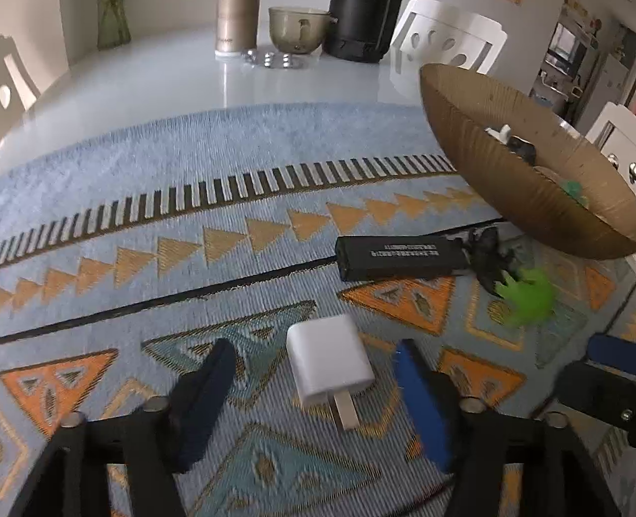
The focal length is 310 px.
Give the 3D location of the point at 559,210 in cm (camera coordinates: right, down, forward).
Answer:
(13.9, -2.9, 13.5)

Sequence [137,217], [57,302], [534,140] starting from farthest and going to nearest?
[534,140], [137,217], [57,302]

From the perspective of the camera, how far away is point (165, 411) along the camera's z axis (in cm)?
6.7

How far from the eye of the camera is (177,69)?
0.35 metres

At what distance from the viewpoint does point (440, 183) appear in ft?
0.76

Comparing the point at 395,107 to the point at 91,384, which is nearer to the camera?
the point at 91,384

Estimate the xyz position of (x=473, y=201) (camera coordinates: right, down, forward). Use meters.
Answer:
(0.126, -0.046, 0.224)

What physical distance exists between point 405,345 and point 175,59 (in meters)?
0.52

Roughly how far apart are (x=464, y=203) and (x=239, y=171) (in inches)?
6.75

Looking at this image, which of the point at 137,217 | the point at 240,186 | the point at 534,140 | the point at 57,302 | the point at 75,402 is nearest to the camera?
the point at 75,402

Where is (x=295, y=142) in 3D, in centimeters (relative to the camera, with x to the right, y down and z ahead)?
(-1.8, -9.4, 23.6)

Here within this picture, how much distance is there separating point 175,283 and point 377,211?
130 millimetres

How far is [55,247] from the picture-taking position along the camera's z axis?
14.2cm

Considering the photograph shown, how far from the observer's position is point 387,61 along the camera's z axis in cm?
49.0

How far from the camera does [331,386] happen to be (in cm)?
10.0

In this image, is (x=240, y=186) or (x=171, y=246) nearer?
(x=171, y=246)

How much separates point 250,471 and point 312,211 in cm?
14.6

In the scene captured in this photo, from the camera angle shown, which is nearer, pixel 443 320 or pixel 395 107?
pixel 443 320

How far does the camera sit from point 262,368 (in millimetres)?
124

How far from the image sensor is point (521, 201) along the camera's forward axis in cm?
15.7

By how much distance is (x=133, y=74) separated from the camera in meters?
0.34

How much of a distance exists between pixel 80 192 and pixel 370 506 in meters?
0.26
